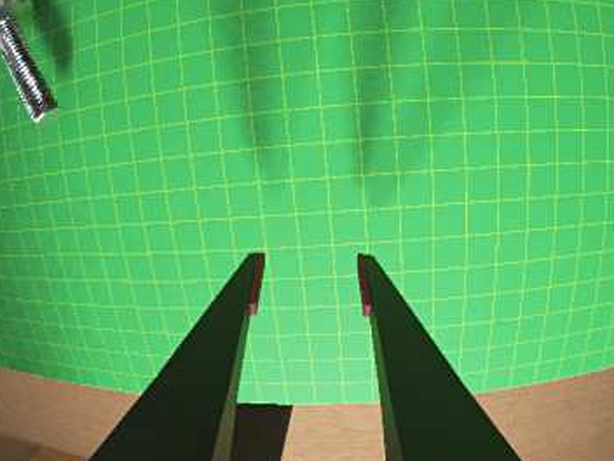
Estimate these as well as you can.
Prompt: how far away is the bolt seen at (2, 25) from the camera in this shot
Response: roughly 3.7 in

Prompt: What depth would a depth sensor at the camera report for the spot at (477, 201)?
Response: roughly 4.3 in

Prompt: Is the spot at (70, 294) or the spot at (210, 16) the nearer one?
Response: the spot at (210, 16)

Prompt: What depth would a depth sensor at the camera report for the spot at (93, 53)?
Response: roughly 4.3 in

Prompt: In this picture, how far from the camera is the spot at (269, 116)?
Response: roughly 4.3 in

Prompt: the depth at the spot at (344, 96)?
Response: roughly 4.2 in

Prompt: The spot at (271, 308) — depth?
Response: roughly 4.9 in

Prompt: From the spot at (210, 16), how far is the bolt seen at (2, 25)?
Response: roughly 2.8 in

